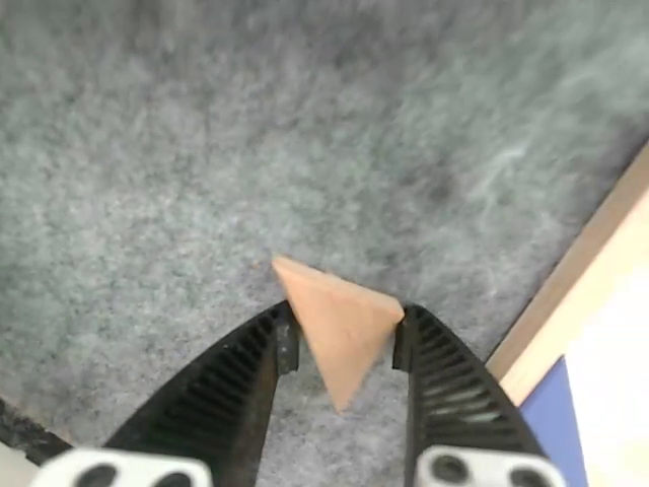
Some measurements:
Between the surface at (372,437) and the tan triangle seen at (337,310), the object deeper in the scene is the surface at (372,437).
From the viewpoint of this photo, the surface at (362,305) is 11.8 centimeters away.
The surface at (280,51) is at a depth of 9.8 centimeters.
The surface at (329,168) sits 10.9 centimeters from the camera.
The camera sees the surface at (541,428) at a depth of 13.4 centimeters.
The camera sees the surface at (266,98) at a depth of 10.2 centimeters.
